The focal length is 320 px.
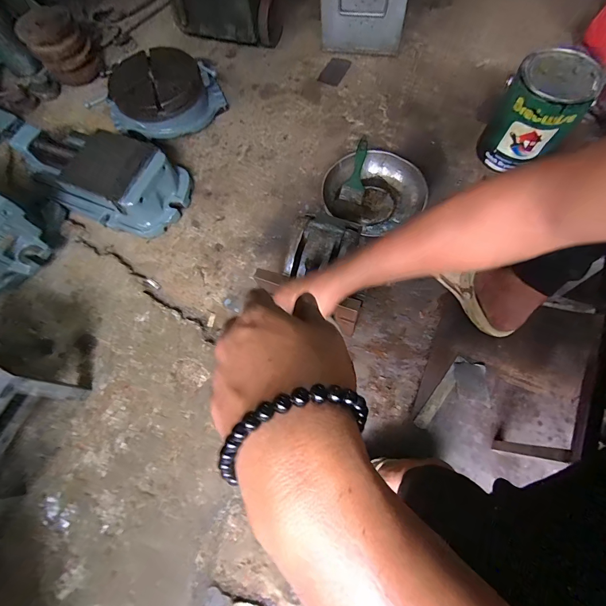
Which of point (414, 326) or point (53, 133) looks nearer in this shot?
point (414, 326)

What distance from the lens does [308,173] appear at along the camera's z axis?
0.896m

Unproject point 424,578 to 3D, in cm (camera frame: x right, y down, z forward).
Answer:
(4.0, 8.9, 10.4)

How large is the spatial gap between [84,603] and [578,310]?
106.3 cm

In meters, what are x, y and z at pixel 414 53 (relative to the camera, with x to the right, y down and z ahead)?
(0.367, -0.825, 1.060)

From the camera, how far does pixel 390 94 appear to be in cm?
102.5

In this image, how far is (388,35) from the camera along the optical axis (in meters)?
1.027

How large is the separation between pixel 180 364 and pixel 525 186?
0.661m

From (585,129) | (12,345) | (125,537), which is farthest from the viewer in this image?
(585,129)

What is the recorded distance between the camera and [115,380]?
0.688 m

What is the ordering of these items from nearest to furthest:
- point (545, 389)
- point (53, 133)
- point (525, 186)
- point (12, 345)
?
point (525, 186)
point (545, 389)
point (12, 345)
point (53, 133)

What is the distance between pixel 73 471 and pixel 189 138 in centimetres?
90.8

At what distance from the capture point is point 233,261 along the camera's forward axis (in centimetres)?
80.6

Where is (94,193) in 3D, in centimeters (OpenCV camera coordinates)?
(-51.2, -26.8, 78.8)

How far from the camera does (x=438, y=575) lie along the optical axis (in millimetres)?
107

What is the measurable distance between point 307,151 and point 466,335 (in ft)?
2.140

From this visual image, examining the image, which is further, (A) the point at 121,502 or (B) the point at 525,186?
(A) the point at 121,502

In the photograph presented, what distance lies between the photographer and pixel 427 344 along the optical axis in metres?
0.692

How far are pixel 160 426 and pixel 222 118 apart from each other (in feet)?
2.966

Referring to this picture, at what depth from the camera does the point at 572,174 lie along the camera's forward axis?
0.791 ft

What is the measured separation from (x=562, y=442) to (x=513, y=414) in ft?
0.303

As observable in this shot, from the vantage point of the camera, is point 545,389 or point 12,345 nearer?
point 545,389

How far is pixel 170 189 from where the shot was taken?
839 millimetres
